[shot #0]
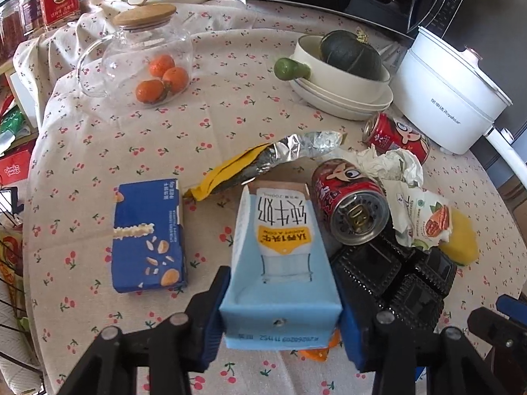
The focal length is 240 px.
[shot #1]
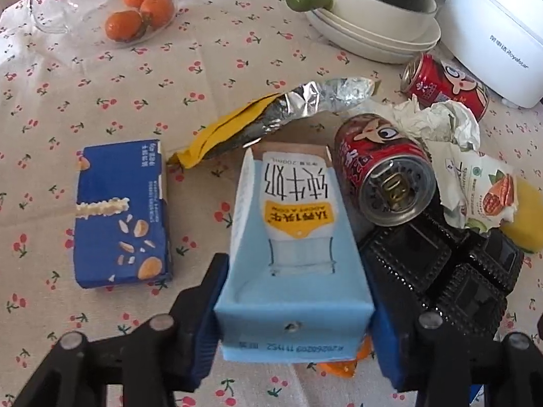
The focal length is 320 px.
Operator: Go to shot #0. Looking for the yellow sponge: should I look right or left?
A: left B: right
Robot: B
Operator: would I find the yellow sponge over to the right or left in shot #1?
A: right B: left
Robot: A
